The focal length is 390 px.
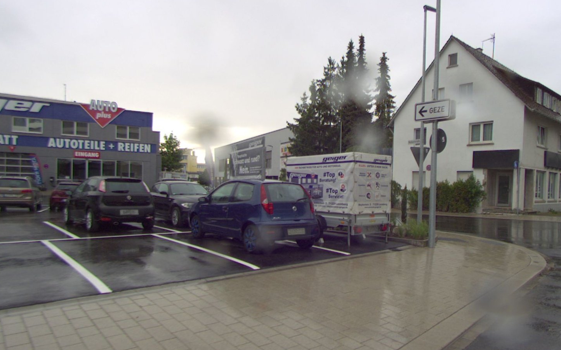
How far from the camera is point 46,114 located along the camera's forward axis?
1582 inches

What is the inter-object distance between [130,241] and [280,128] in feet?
188

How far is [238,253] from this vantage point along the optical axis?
296 inches

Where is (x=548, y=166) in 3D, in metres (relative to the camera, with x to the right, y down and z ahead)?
(18.50, -0.57, 25.62)

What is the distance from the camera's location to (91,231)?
33.3 feet

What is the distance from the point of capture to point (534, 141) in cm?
2386

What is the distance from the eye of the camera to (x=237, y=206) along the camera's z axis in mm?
8128

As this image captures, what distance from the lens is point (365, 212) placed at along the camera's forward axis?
8971 mm

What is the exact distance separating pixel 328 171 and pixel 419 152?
5.72 metres

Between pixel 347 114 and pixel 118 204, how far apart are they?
2904 centimetres

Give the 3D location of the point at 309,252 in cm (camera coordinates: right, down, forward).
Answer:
(59, 153, 779)

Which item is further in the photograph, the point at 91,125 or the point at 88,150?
the point at 91,125

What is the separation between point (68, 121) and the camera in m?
44.6

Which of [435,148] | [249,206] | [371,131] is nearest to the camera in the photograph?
[249,206]

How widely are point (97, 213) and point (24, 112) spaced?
36258 mm

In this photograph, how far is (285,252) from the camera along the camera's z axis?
25.2 feet

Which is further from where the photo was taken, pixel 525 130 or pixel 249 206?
pixel 525 130

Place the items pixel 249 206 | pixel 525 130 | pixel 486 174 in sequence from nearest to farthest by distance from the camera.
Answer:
1. pixel 249 206
2. pixel 525 130
3. pixel 486 174

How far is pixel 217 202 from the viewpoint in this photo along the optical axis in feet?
28.9

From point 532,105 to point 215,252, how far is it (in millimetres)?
22970

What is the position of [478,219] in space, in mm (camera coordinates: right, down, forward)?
(13211, 2868, 24889)

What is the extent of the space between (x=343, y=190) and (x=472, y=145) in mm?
20218

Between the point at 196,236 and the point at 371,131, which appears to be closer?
the point at 196,236
